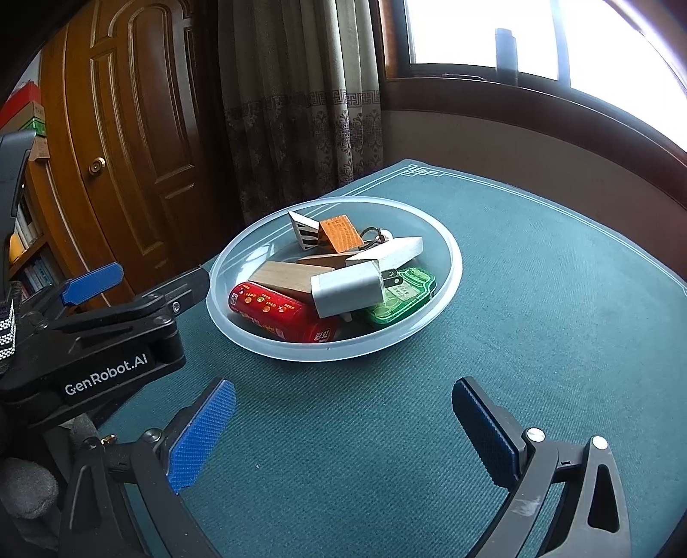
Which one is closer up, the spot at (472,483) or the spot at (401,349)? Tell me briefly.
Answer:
The closer one is the spot at (472,483).
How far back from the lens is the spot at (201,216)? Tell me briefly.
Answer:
Around 100.8 centimetres.
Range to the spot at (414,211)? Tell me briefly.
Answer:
Maybe 26.1 centimetres.
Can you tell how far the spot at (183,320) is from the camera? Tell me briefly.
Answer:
Maybe 22.9 centimetres.
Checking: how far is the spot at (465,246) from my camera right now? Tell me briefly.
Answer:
26.6 centimetres from the camera.
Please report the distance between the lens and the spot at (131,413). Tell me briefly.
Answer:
It's 15.4 centimetres away.
